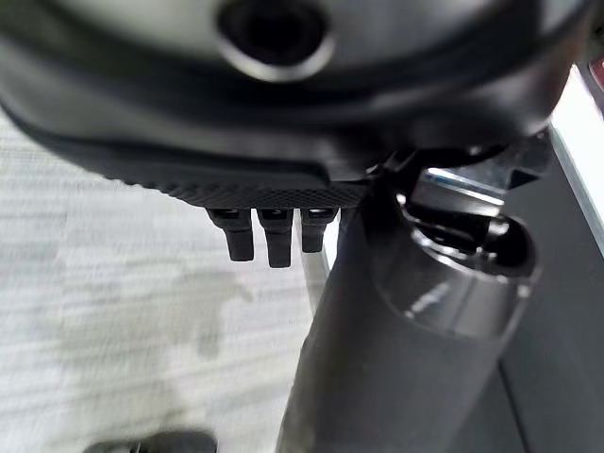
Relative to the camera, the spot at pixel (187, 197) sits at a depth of 3.5 inches.
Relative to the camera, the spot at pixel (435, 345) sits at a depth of 2.7 inches.
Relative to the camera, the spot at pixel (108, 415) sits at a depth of 19.1 inches.
